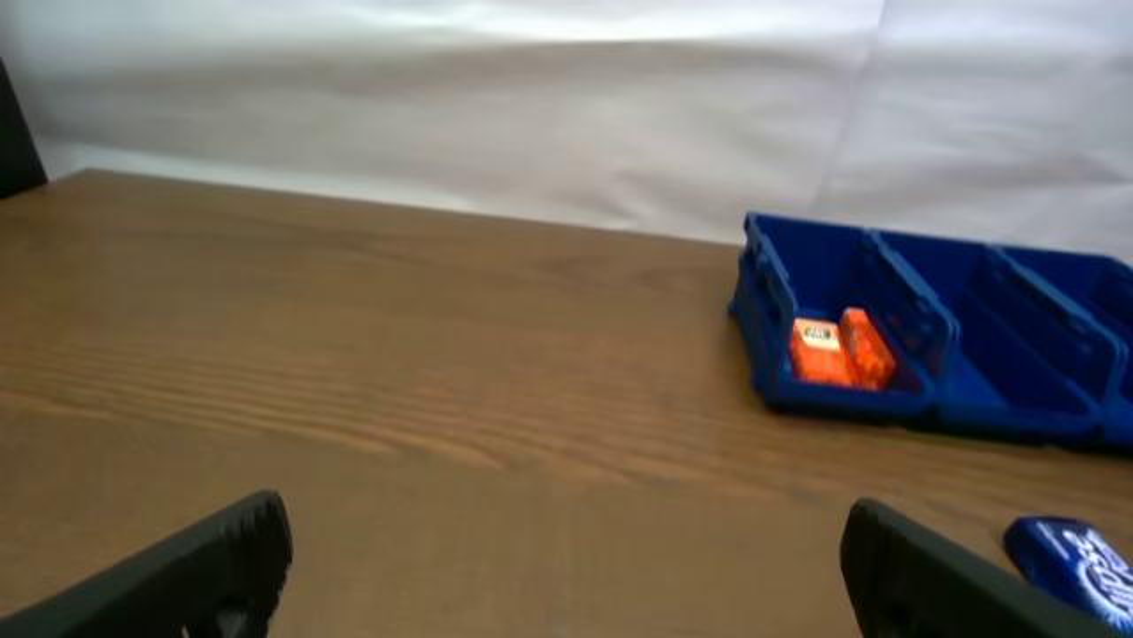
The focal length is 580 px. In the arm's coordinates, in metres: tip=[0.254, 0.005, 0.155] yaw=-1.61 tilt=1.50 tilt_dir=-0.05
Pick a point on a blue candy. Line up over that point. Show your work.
Blue candy: pixel (1080, 567)
Going straight down, the gripper lands: below the picture
Error right in the picture: about 0.254 m
Error up in the picture: about 0.120 m
Picture right, in the arm's axes = (cos(yaw), sin(yaw)) = (cos(-1.61), sin(-1.61)) = (-0.039, -0.999)
Picture up, in the arm's axes = (-sin(yaw), cos(yaw)) = (0.999, -0.039)
Move = error right * picture right + error up * picture up = 0.254 * (-0.039, -0.999) + 0.120 * (0.999, -0.039) = (0.110, -0.258) m
Goal = tip + move = (0.254, 0.005) + (0.110, -0.258) = (0.364, -0.253) m
Length of the move = sqrt(0.110^2 + (-0.258)^2) = 0.280 m
Lined up to begin with (within 0.02 m)? 0.280 >= 0.02, so no
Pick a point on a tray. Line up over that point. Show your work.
Tray: pixel (939, 380)
Going straight down, the gripper lands: below the picture
Error right in the picture: about 0.234 m
Error up in the picture: about 0.230 m
Picture right, in the arm's axes = (cos(yaw), sin(yaw)) = (cos(-1.61), sin(-1.61)) = (-0.039, -0.999)
Picture up, in the arm's axes = (-sin(yaw), cos(yaw)) = (0.999, -0.039)
Move = error right * picture right + error up * picture up = 0.234 * (-0.039, -0.999) + 0.230 * (0.999, -0.039) = (0.221, -0.243) m
Goal = tip + move = (0.254, 0.005) + (0.221, -0.243) = (0.475, -0.238) m
Length of the move = sqrt(0.221^2 + (-0.243)^2) = 0.328 m
Lined up to begin with (within 0.02 m)? 0.328 >= 0.02, so no
